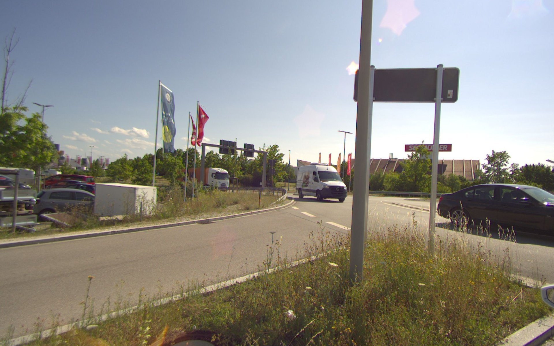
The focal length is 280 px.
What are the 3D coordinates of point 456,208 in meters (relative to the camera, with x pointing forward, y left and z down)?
(9.39, -5.85, 1.05)

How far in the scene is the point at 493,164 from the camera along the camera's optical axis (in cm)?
5217

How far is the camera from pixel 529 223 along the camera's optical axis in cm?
768

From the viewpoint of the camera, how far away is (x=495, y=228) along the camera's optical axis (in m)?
8.85

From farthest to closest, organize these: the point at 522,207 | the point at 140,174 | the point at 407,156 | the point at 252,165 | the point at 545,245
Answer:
1. the point at 252,165
2. the point at 407,156
3. the point at 140,174
4. the point at 522,207
5. the point at 545,245

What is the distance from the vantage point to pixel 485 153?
54.6m

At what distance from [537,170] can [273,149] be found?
63.8 m

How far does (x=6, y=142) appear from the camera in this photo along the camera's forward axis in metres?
8.45

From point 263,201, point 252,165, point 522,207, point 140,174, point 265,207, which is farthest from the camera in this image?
point 252,165

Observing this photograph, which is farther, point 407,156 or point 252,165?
point 252,165

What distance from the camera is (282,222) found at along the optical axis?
9068 millimetres

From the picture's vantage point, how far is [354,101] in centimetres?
341

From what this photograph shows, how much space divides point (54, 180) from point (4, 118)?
89.8ft

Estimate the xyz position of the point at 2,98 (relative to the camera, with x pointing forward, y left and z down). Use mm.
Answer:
(7679, 7483, -1992)

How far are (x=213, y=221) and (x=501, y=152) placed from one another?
205ft

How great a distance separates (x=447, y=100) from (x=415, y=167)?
50544mm

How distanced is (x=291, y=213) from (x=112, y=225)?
6.29 meters

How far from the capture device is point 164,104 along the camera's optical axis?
17.6 metres

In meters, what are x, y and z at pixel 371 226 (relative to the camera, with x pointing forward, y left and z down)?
(8.38, -2.72, 1.47)

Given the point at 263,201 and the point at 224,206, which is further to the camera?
the point at 263,201

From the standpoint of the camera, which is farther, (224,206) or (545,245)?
(224,206)

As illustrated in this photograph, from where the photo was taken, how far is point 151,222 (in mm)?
8640

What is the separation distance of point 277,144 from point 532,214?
61.7 metres
